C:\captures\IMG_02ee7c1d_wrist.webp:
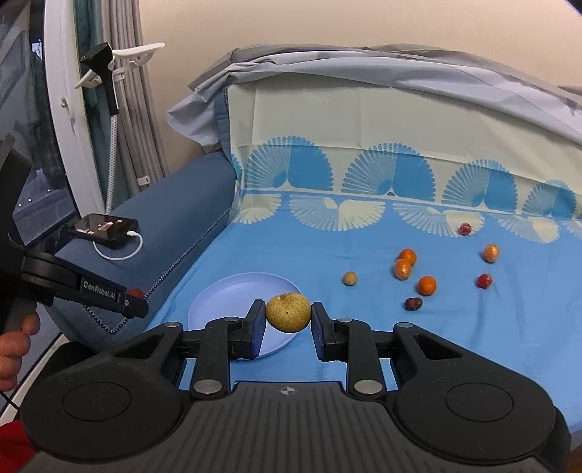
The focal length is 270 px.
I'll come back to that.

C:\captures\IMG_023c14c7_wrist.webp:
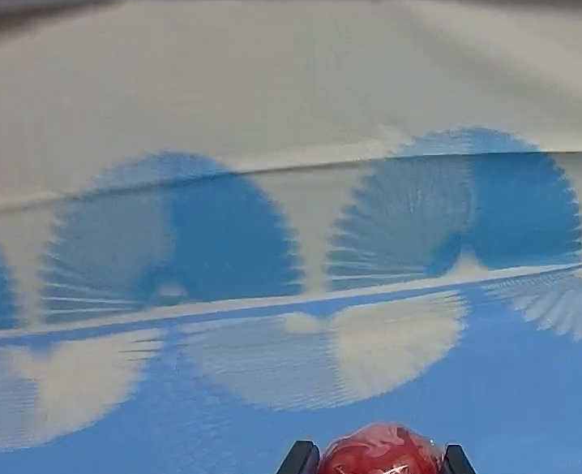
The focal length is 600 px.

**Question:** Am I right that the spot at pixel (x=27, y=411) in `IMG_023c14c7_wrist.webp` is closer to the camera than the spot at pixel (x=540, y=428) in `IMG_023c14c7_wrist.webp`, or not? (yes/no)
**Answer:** no

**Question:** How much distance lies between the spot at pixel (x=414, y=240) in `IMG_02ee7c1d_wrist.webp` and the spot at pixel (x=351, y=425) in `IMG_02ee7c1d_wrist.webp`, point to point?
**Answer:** 623 mm

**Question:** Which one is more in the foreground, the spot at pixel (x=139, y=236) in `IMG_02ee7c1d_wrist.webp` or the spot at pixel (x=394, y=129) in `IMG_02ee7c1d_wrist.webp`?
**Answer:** the spot at pixel (x=139, y=236) in `IMG_02ee7c1d_wrist.webp`

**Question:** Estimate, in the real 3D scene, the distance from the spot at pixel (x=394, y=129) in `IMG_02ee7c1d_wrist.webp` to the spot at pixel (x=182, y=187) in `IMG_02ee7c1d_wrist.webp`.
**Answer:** 588 mm

